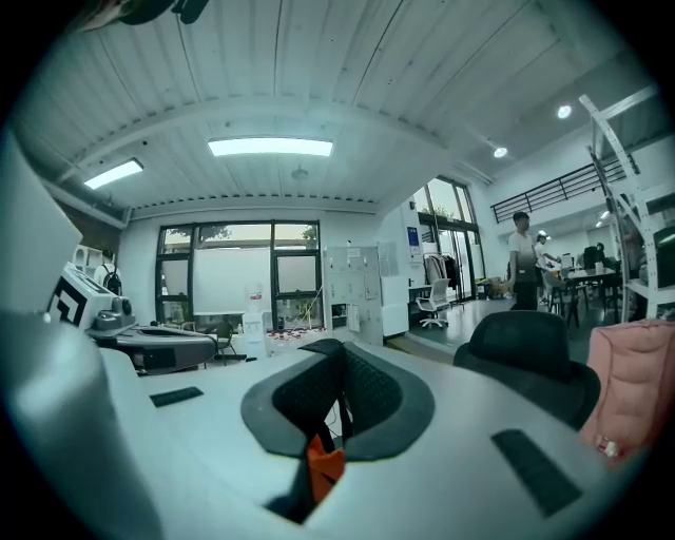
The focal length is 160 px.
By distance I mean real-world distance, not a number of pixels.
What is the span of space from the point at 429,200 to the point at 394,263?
2893 millimetres

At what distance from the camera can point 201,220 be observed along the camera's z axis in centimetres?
260.5

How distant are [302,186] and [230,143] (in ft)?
5.104

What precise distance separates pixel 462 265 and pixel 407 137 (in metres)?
4.693

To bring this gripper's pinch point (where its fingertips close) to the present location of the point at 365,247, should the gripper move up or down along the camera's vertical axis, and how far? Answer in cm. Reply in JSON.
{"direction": "up", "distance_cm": 35.0}

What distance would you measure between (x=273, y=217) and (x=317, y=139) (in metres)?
2.123

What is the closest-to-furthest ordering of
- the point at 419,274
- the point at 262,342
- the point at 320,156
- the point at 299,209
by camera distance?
the point at 320,156 < the point at 262,342 < the point at 299,209 < the point at 419,274

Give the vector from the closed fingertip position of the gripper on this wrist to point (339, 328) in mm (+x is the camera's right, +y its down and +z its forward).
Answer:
(-27, 992, 2371)

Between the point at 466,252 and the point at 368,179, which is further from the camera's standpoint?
the point at 466,252

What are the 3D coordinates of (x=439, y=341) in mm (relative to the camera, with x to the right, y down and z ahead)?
(1474, 1159, 2040)

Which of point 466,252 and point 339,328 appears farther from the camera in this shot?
point 466,252

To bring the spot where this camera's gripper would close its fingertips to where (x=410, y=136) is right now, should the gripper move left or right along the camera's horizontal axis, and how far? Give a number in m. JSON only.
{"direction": "right", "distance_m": 0.762}

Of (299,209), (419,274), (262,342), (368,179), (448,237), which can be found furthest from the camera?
(448,237)

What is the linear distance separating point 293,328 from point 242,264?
1648 mm

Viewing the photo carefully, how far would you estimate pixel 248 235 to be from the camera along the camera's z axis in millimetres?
2967

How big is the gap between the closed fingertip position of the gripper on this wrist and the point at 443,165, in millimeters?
2503

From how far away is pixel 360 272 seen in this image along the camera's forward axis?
2.670 metres

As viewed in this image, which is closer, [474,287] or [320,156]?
[320,156]

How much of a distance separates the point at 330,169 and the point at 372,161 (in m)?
0.638

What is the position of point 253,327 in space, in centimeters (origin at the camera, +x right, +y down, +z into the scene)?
(-134.5, 97.3, 217.6)

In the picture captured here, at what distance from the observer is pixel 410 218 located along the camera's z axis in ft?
12.192

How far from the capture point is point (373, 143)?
1.721 m

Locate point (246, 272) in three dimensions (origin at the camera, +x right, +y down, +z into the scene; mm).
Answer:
(-1875, 166, 2875)

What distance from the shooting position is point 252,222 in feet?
9.877

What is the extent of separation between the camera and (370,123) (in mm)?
1249

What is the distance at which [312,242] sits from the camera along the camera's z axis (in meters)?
3.309

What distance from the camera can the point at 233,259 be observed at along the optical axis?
9.303 ft
